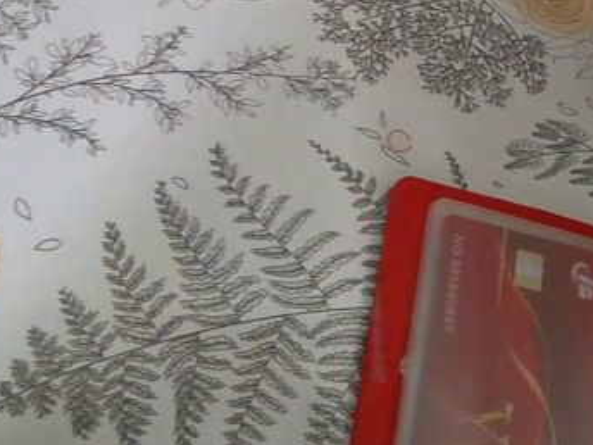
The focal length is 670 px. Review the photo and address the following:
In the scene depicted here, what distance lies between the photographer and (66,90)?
191mm

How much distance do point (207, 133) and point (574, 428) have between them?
0.130m

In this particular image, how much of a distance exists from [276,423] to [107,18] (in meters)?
0.127

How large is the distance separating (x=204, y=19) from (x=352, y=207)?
0.245 feet

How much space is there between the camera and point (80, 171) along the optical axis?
0.609 ft

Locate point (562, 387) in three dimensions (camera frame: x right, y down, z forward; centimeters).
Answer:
(7.2, 4.5, 18.8)

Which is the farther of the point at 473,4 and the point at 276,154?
the point at 473,4

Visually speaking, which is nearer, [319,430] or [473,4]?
[319,430]

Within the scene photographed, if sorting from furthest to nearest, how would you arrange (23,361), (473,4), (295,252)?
1. (473,4)
2. (295,252)
3. (23,361)

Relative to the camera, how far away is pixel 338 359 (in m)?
0.186

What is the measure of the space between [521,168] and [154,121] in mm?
115

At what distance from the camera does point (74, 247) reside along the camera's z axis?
18.0 cm

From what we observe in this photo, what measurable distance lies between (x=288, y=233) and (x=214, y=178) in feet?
0.087

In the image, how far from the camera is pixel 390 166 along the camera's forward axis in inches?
8.05

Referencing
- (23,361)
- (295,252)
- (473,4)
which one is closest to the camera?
(23,361)

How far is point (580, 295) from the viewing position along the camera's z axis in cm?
19.6

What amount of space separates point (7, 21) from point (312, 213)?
107 mm

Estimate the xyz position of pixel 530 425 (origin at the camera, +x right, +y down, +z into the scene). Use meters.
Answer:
(0.062, 0.053, 0.183)

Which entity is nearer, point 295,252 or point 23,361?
point 23,361

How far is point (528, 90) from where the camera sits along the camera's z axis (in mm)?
222

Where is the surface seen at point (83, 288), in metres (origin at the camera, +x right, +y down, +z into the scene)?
(-0.056, 0.017, 0.178)

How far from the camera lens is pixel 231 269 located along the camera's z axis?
187 mm

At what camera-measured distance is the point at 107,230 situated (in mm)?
183
